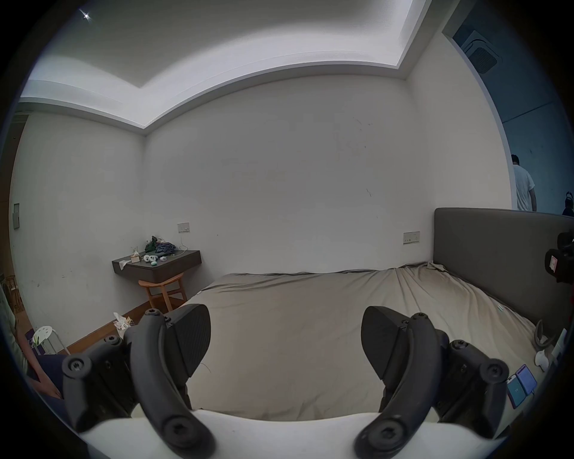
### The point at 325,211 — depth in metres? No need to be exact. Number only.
1.3

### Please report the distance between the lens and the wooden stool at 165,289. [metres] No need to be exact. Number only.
1.1

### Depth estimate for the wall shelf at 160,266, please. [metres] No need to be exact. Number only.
1.1

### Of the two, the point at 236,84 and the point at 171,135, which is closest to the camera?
point at 236,84

